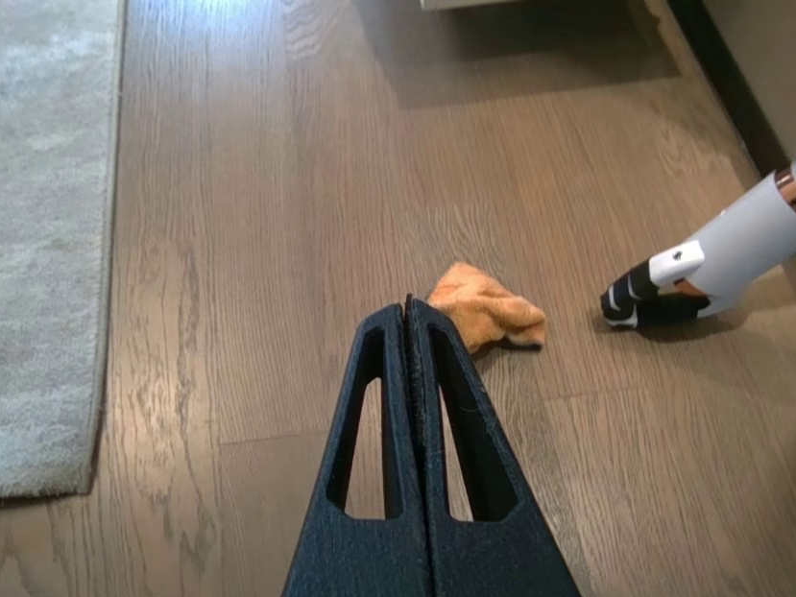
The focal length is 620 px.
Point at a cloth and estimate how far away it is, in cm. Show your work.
Pixel: (486, 311)
Edge pixels: (435, 284), (528, 346)
Apparent span = √((528 − 435)² + (346 − 284)²) = 112 px
Physical span ≈ 13.4 cm
Depth = focal length × physical span / apparent span = 620 × 13.4 / 112 = 74.2 cm
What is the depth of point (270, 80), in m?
0.967
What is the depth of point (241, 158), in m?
0.900
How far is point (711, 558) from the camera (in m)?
0.637
